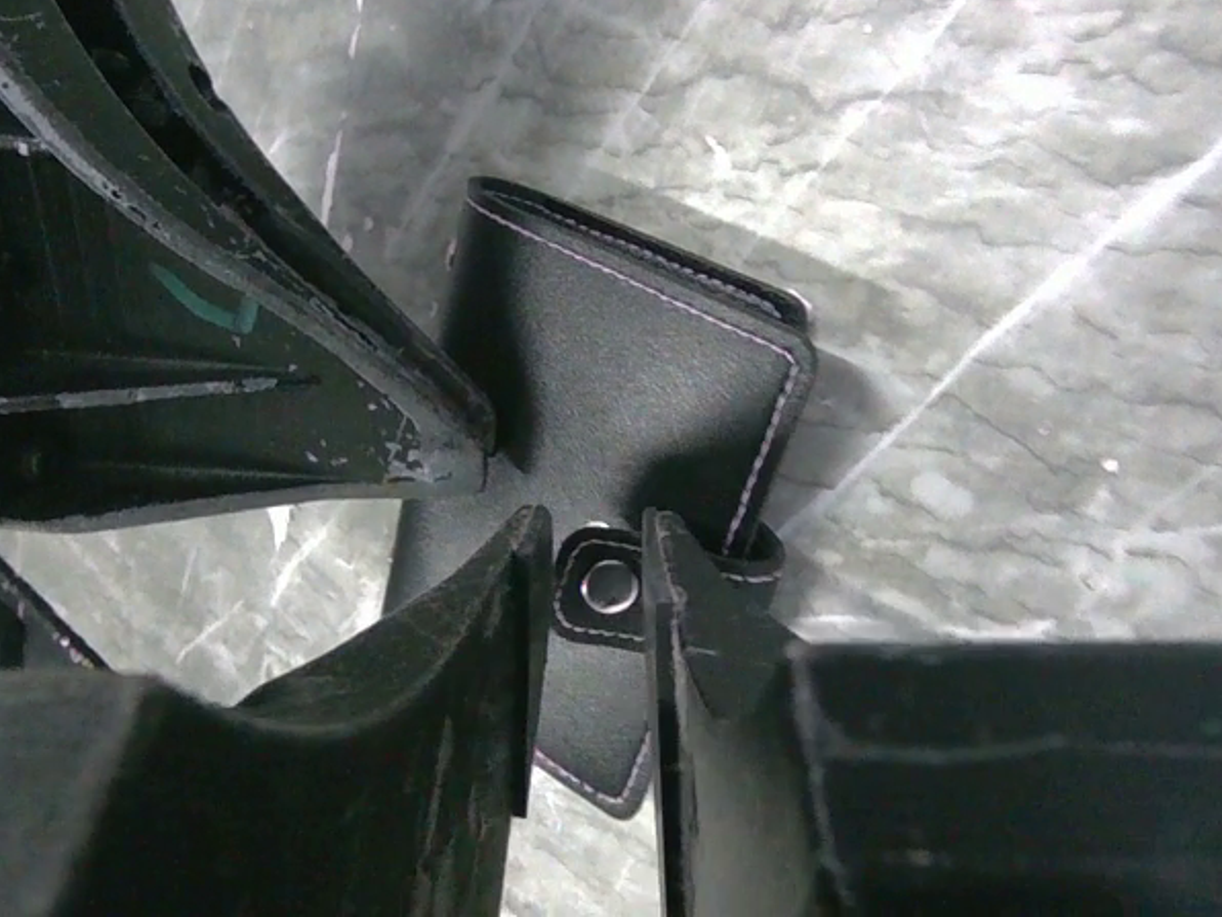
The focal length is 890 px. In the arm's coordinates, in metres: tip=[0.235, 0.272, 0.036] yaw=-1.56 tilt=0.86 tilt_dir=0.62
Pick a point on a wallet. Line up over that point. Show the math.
Wallet: pixel (628, 374)
Where the gripper would land: (634, 514)
Gap right in the picture ≈ -0.001 m
Gap up in the picture ≈ 0.025 m
Picture right, in the arm's axes = (cos(yaw), sin(yaw)) = (cos(-1.56), sin(-1.56)) = (0.011, -1.000)
Picture up, in the arm's axes = (-sin(yaw), cos(yaw)) = (1.000, 0.011)
Move = gap right × picture right + gap up × picture up = -0.001 × (0.011, -1.000) + 0.025 × (1.000, 0.011) = (0.025, 0.001) m
New position = tip + move = (0.235, 0.272) + (0.025, 0.001) = (0.260, 0.273) m
Length of the move = √(0.025² + 0.001²) = 0.025 m
Lined up to begin with (within 0.02 m)? 0.025 ≥ 0.02, so no
